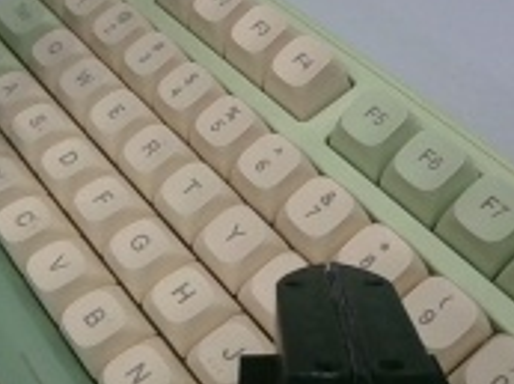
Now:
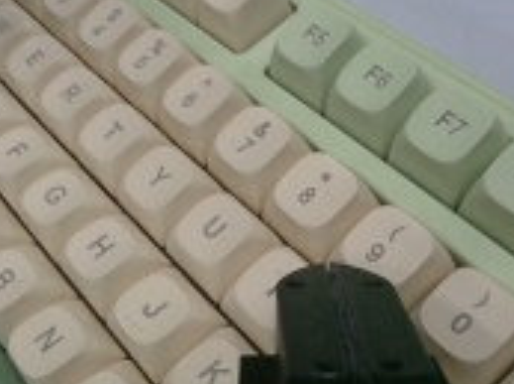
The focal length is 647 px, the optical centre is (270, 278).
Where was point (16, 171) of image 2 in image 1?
[104, 218]
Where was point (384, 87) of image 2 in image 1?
[436, 169]
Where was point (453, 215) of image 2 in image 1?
[491, 286]
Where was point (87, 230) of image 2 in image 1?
[171, 278]
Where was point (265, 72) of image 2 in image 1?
[326, 141]
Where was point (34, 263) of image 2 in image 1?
[121, 303]
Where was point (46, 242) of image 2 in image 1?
[129, 285]
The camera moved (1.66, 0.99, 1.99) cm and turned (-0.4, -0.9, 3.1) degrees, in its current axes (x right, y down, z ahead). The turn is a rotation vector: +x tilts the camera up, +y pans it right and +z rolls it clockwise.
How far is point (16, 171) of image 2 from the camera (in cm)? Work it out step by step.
In image 1: (104, 218)
Lens distortion: small
Corrected for the turn = (104, 218) rotated by (0.4, 0.9, -3.1) degrees = (112, 222)
Disparity in x = 112 - 16 = 96 px
Pixels from centre = 112 - 270 = -158 px
Depth = (focal length * move right - pixels from centre * move ahead) / disparity = (647 * 1.66 - (-158) * 1.99) / 96 = (1074.02 - (-314.42)) / 96 = 1388.44 / 96 = 14.5 cm
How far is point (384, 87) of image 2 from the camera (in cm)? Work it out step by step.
In image 1: (436, 169)
Lens distortion: small
Corrected for the turn = (436, 169) rotated by (0.4, 0.9, -3.1) degrees = (441, 155)
Disparity in y = 155 - 87 = 68 px
Pixels from centre = 155 - 278 = -123 px
Depth = (focal length * move down - pixels from centre * move ahead) / disparity = (647 * 0.99 - (-123) * 1.99) / 68 = (640.53 - (-244.77)) / 68 = 885.3 / 68 = 13.0 cm
